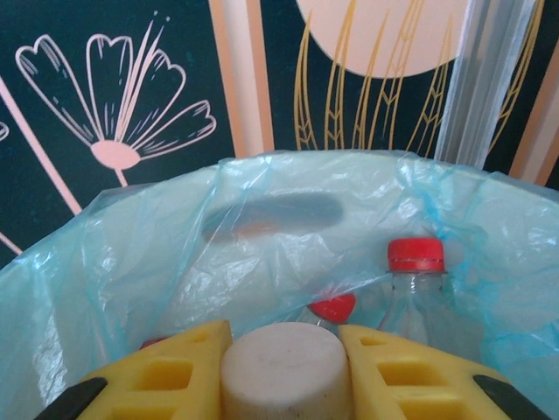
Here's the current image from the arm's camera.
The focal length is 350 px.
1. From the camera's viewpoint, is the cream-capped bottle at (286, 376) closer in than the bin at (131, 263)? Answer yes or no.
yes
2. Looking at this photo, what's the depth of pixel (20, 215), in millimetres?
344 mm
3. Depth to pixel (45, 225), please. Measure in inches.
14.0 in
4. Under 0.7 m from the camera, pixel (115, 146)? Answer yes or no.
yes
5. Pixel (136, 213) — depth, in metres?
0.165 m
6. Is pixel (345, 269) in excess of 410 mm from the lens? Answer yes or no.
no
